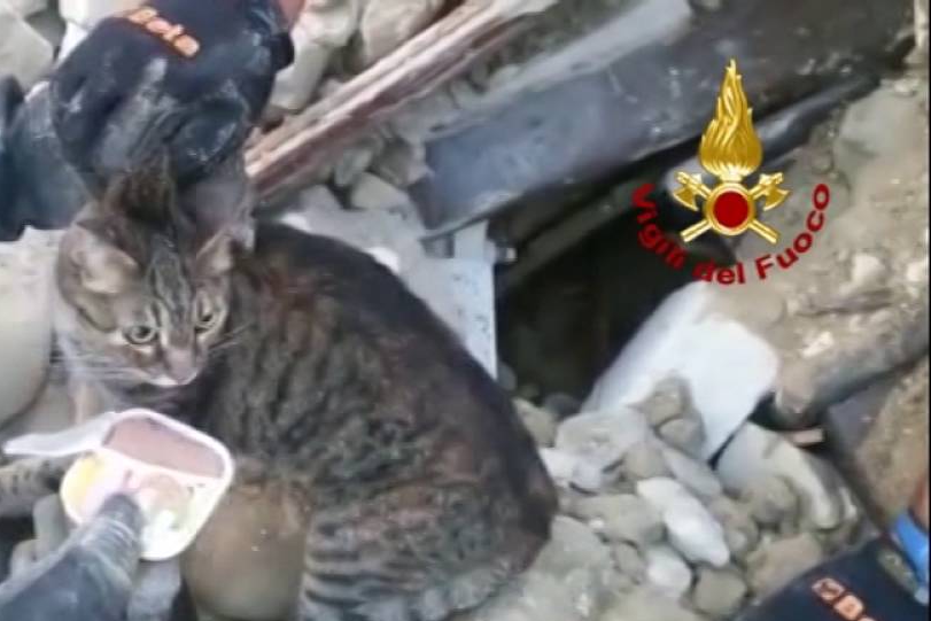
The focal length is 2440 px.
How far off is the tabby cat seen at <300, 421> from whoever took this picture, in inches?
54.7 in

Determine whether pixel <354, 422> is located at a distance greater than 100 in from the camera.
no

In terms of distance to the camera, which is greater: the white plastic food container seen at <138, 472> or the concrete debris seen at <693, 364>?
the concrete debris

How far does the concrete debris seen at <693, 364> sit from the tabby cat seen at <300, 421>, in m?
0.275 m

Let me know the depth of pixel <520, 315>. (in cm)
161.9 cm

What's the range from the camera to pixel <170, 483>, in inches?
49.8 in

